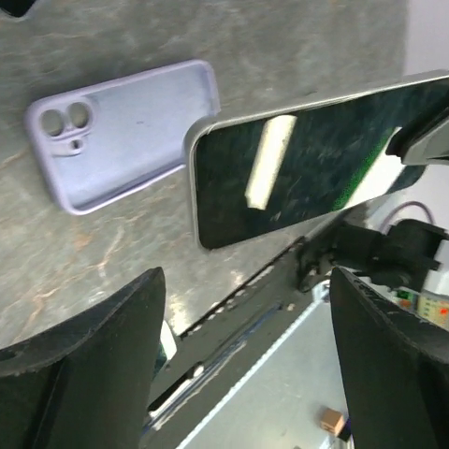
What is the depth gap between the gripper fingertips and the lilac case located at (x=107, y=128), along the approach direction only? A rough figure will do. Looks like 6 in.
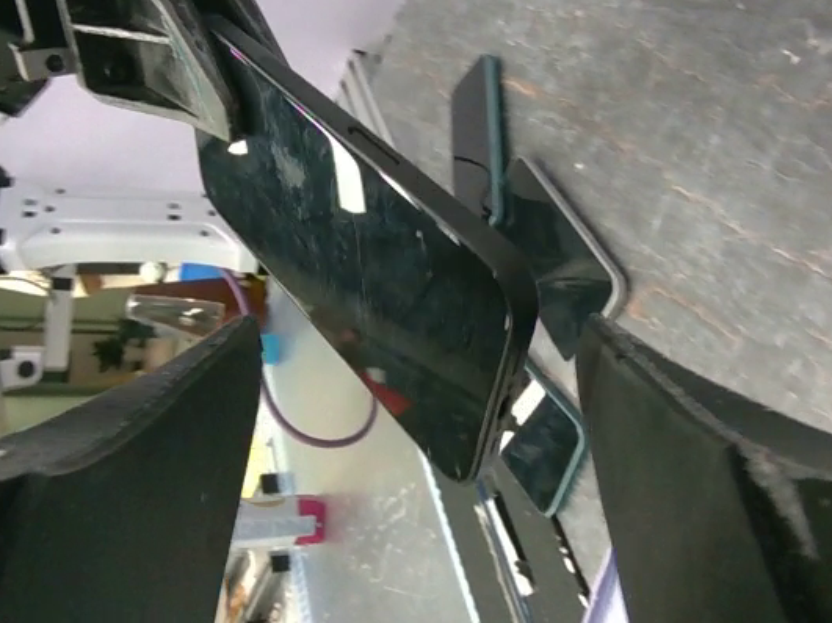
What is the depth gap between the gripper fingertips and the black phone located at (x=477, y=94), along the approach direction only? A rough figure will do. Looks like 14 in.
